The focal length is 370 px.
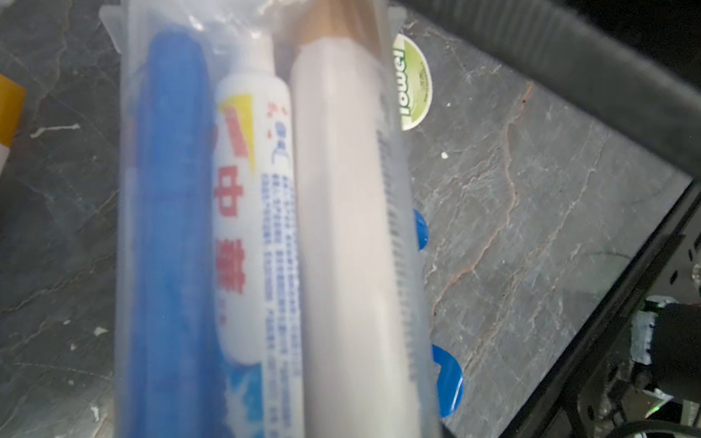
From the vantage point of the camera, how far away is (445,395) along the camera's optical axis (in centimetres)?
19.7

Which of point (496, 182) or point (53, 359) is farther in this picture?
point (496, 182)

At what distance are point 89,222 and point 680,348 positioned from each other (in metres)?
0.37

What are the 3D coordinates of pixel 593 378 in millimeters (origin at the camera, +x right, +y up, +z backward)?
(157, -100, -283)

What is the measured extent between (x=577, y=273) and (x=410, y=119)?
181 millimetres

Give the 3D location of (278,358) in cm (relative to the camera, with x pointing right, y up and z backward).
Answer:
(-1.3, -2.3, -6.3)

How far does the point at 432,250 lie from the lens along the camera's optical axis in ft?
0.71

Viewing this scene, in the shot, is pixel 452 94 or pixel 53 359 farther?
pixel 452 94

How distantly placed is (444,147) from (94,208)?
7.12 inches

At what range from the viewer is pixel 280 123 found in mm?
75

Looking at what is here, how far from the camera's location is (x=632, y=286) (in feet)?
1.10

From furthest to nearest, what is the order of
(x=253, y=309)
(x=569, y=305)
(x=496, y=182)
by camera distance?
(x=569, y=305) → (x=496, y=182) → (x=253, y=309)

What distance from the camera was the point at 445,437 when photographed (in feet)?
0.28

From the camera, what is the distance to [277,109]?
2.96 inches

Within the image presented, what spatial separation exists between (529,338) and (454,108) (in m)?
0.15

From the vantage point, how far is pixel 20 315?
0.11m

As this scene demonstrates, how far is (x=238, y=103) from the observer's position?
0.07 meters
